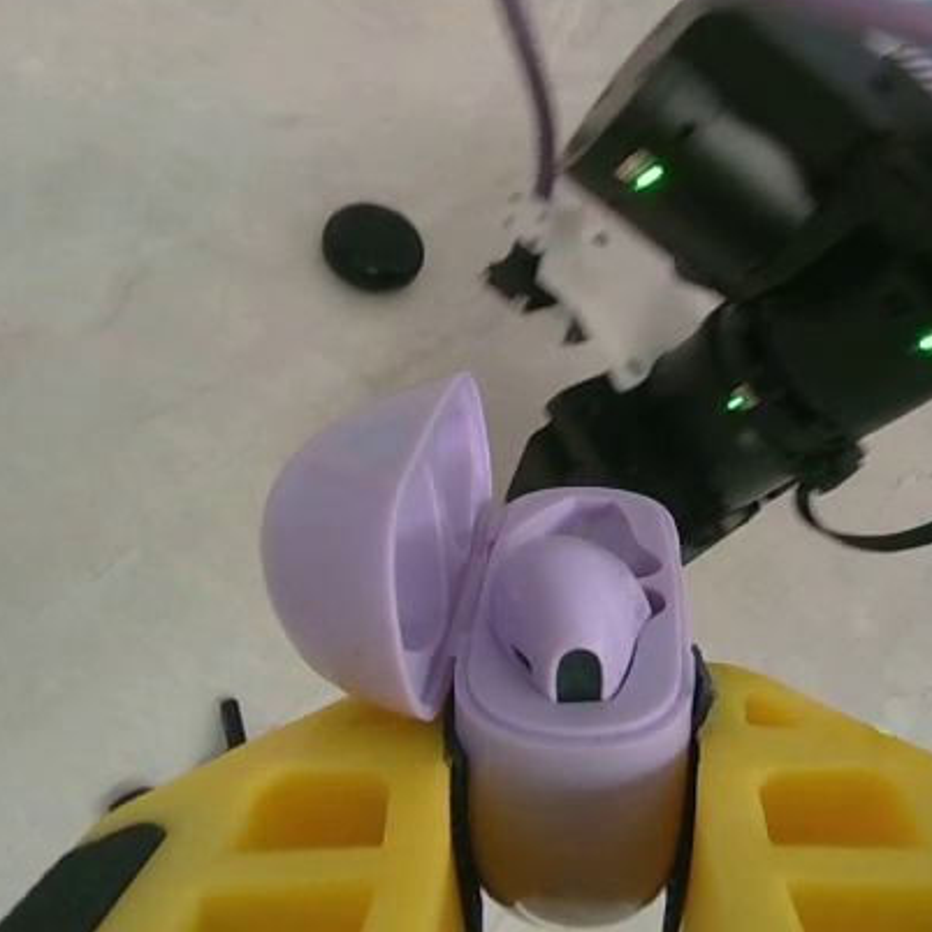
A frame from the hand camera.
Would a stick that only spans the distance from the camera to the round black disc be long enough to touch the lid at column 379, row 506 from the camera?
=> Yes.
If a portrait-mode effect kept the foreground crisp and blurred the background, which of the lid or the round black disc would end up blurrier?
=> The round black disc.
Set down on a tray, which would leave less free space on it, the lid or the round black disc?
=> The round black disc.
